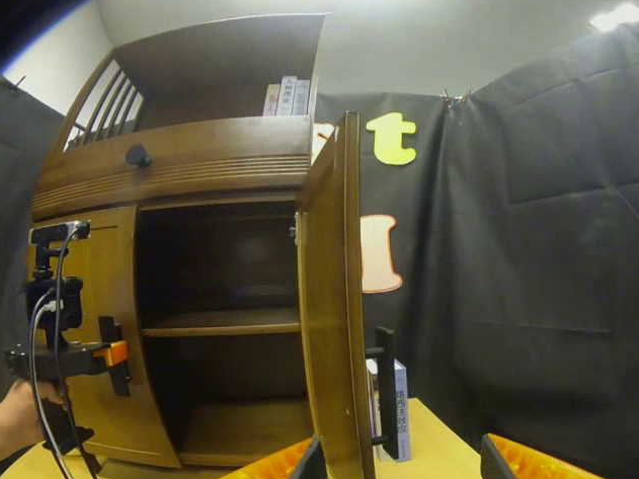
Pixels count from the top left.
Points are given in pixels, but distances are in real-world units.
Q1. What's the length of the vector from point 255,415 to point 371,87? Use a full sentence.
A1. The direct distance between point 255,415 and point 371,87 works out to 59.4in.

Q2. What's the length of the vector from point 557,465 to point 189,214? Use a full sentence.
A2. The direct distance between point 557,465 and point 189,214 works out to 24.3in.

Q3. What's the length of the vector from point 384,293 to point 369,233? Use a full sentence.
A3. The direct distance between point 384,293 and point 369,233 works out to 9.9in.

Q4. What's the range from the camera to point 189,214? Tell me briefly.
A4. Point 189,214 appears at a camera distance of 22.4in.

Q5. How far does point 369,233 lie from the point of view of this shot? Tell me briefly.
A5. Point 369,233 sits 45.9in from the camera.

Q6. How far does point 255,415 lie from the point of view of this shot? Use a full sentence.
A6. From where the picture was taken, point 255,415 is about 26.3in away.

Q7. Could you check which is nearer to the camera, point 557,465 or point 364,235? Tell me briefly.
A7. Depth-wise, of point 557,465 and point 364,235, the nearer is point 557,465.

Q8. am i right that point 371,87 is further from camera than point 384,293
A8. Yes

